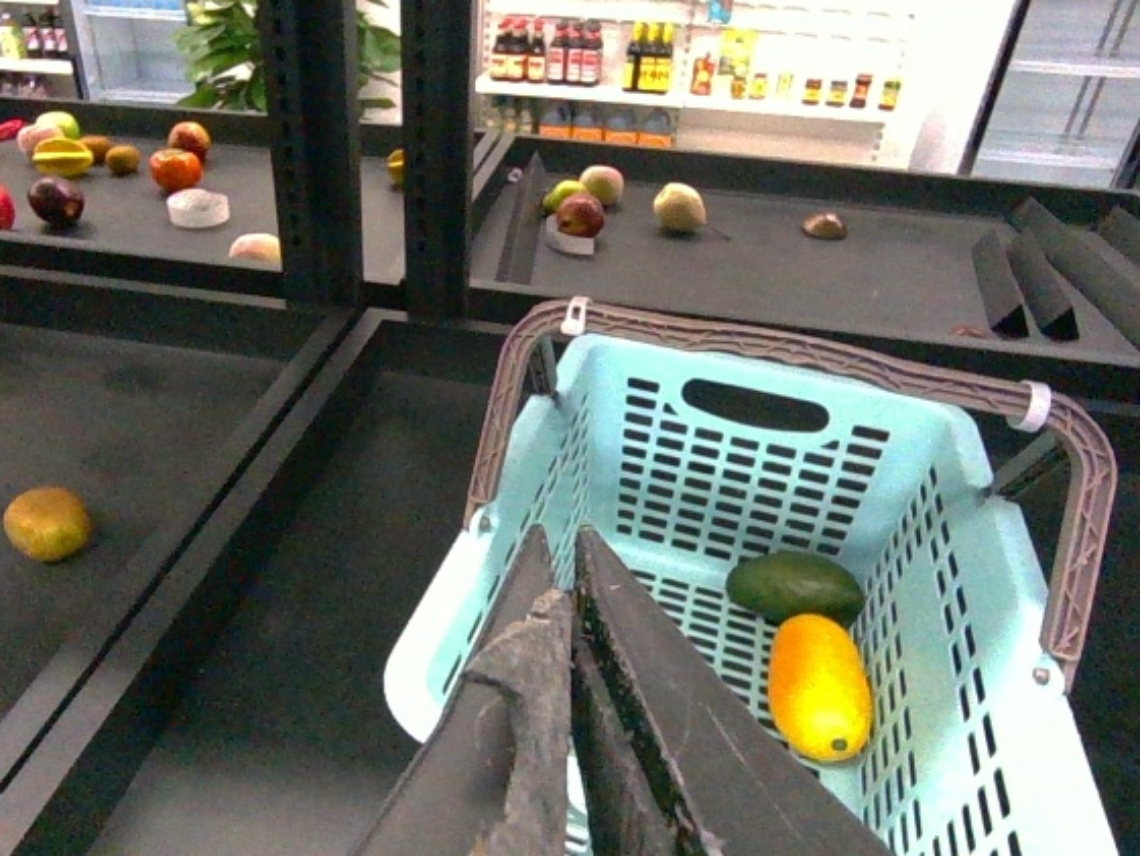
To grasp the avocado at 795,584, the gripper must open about 5 centimetres.
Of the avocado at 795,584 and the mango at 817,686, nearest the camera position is the mango.
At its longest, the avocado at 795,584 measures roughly 10 centimetres.
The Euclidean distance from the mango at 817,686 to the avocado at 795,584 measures 10 centimetres.
